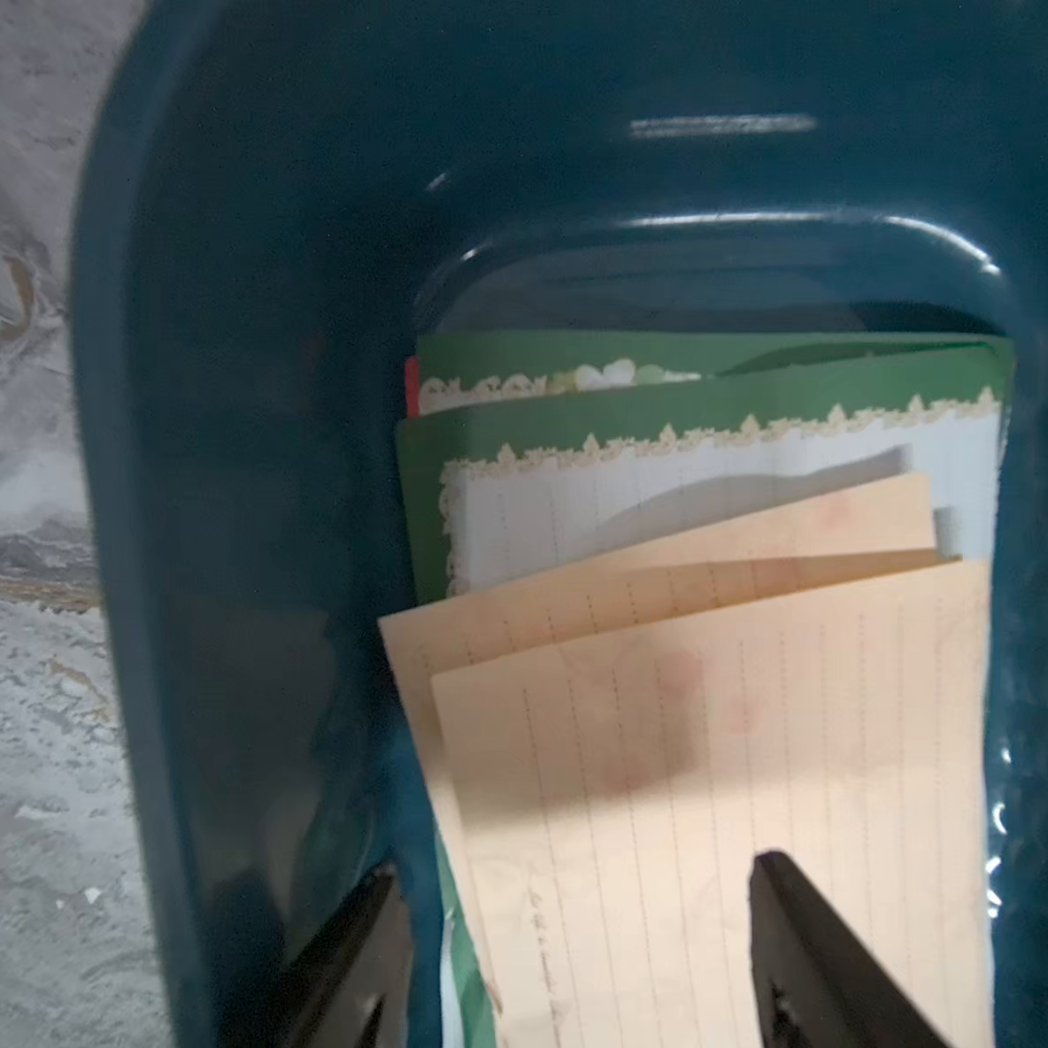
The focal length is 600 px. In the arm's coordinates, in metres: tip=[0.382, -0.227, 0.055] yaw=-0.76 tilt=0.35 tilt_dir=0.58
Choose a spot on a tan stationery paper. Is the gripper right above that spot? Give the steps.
Tan stationery paper: at (674, 746)
Where the gripper would land: (572, 816)
Offset right in the picture ~ 0.019 m
Offset up in the picture ~ 0.012 m
Picture right, in the arm's axes = (cos(yaw), sin(yaw)) = (cos(-0.76), sin(-0.76)) = (0.725, -0.689)
Picture up, in the arm's axes = (-sin(yaw), cos(yaw)) = (0.689, 0.725)
Move = offset right * picture right + offset up * picture up = 0.019 * (0.725, -0.689) + 0.012 * (0.689, 0.725) = (0.022, -0.004) m
New position = tip + move = (0.382, -0.227) + (0.022, -0.004) = (0.404, -0.231) m
Length of the move = sqrt(0.022**2 + (-0.004)**2) = 0.022 m
Lined up (within 0.02 m)? 0.022 >= 0.02, so no
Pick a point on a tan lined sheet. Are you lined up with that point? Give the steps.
Tan lined sheet: at (803, 543)
Where the gripper would land: (572, 816)
Offset right in the picture ~ 0.043 m
Offset up in the picture ~ 0.048 m
Picture right, in the arm's axes = (cos(yaw), sin(yaw)) = (cos(-0.76), sin(-0.76)) = (0.725, -0.689)
Picture up, in the arm's axes = (-sin(yaw), cos(yaw)) = (0.689, 0.725)
Move = offset right * picture right + offset up * picture up = 0.043 * (0.725, -0.689) + 0.048 * (0.689, 0.725) = (0.064, 0.005) m
New position = tip + move = (0.382, -0.227) + (0.064, 0.005) = (0.446, -0.222) m
Length of the move = sqrt(0.064**2 + 0.005**2) = 0.064 m
Lined up (within 0.02 m)? 0.064 >= 0.02, so no
